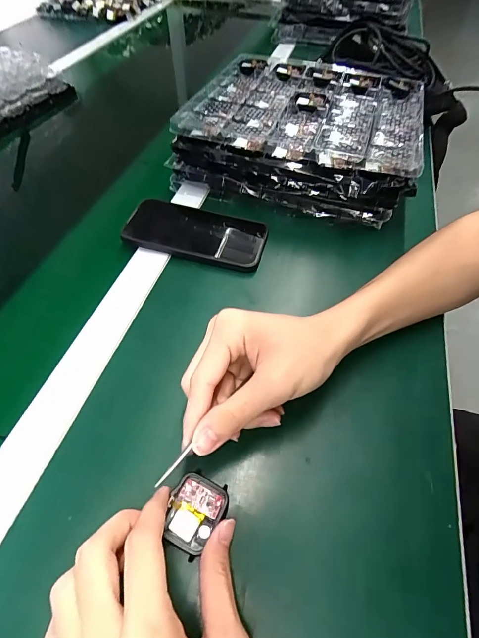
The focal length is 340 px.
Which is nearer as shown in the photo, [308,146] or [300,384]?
[300,384]

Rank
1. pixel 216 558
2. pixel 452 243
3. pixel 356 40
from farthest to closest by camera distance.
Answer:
pixel 356 40, pixel 452 243, pixel 216 558

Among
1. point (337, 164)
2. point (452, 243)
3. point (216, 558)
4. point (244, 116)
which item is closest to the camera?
point (216, 558)

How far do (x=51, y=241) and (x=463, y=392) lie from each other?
136.4 centimetres

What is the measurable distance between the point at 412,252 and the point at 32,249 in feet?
1.665

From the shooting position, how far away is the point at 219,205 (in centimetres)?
46.1

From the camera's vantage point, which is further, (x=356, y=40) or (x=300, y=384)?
(x=356, y=40)

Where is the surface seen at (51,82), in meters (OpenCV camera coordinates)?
(-0.367, -0.463, 0.674)

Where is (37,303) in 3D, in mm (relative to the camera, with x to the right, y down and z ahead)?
(-325, -24, 553)

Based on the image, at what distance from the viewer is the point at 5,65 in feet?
1.923

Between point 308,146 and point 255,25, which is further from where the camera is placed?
point 255,25

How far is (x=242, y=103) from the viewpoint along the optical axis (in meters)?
0.453

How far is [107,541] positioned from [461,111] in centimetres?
71.8

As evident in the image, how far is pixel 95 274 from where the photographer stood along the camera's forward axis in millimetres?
545

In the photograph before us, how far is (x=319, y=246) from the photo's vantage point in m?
0.431

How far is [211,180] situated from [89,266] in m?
0.239

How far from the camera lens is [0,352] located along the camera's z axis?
56.0 centimetres

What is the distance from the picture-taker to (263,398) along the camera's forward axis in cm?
22.7

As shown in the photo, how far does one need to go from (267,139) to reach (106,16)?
3.183 feet

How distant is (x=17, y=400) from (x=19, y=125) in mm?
471

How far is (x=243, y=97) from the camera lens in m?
0.465

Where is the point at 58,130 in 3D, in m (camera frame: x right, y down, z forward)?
(-0.368, -0.383, 0.699)

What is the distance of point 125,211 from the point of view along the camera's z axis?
50.5 cm
